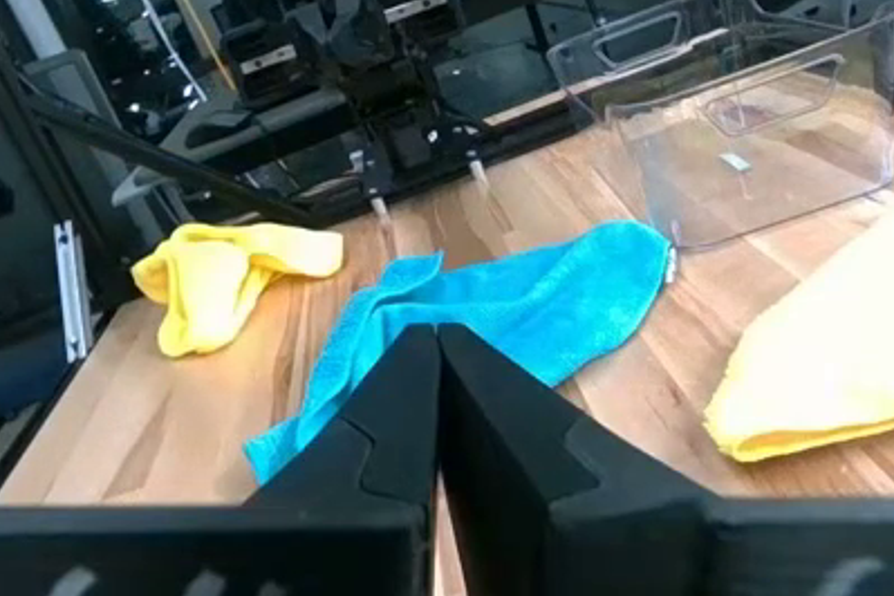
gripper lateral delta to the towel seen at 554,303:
right 9.9 centimetres
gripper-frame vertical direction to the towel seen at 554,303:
down
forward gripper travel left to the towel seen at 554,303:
30.6 centimetres
